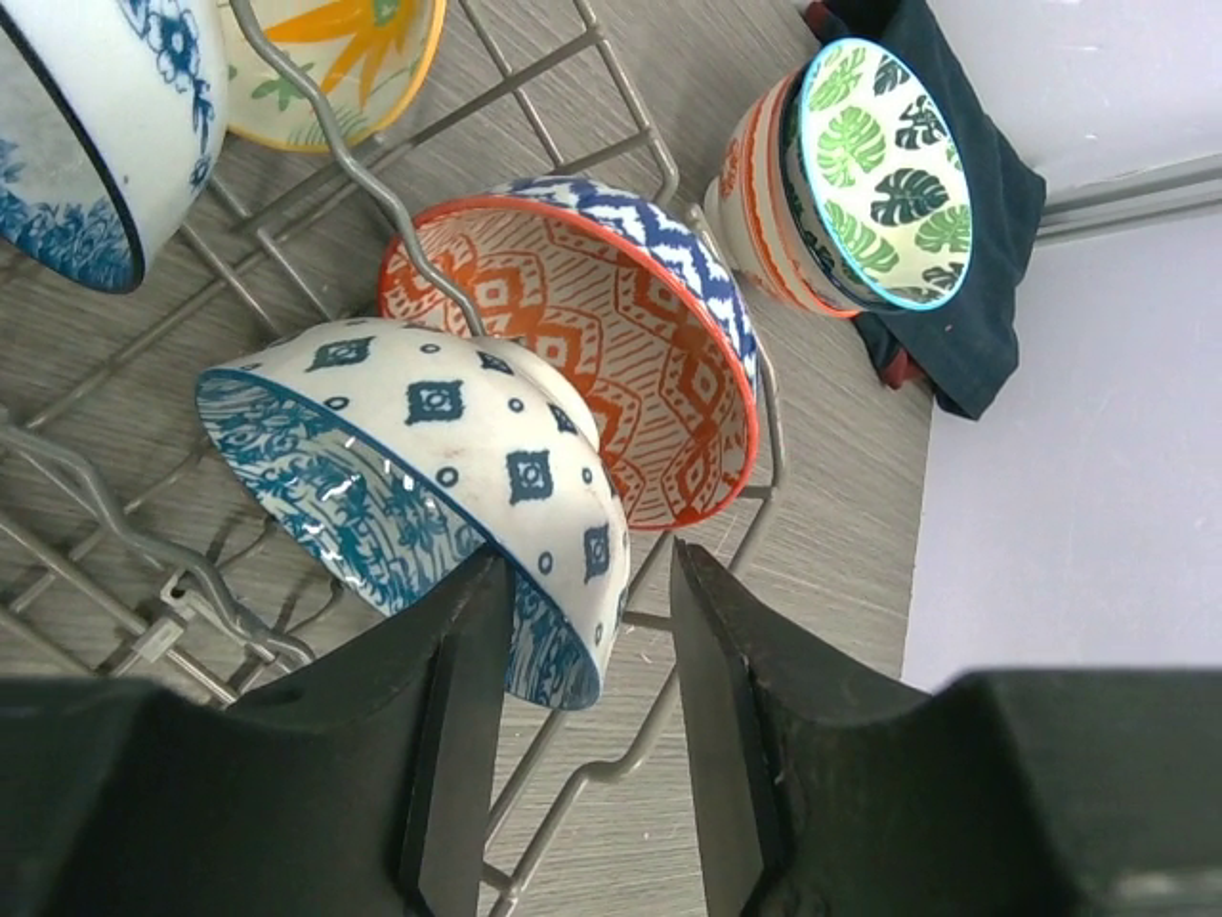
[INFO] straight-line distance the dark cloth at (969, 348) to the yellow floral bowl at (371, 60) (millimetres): 453
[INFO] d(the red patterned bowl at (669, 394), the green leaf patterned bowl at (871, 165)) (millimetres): 217
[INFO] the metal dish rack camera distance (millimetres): 207
